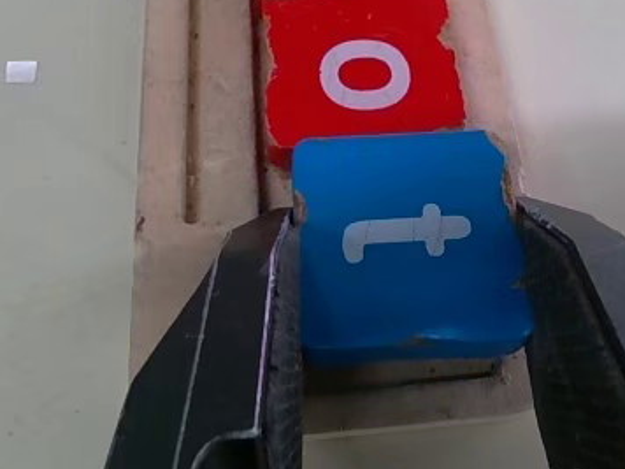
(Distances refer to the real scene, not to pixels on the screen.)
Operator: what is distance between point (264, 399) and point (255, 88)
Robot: Approx. 63 millimetres
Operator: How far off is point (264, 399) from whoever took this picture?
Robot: Approx. 62 millimetres
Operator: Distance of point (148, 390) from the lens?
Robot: Approx. 65 millimetres
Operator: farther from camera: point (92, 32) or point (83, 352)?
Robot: Point (92, 32)
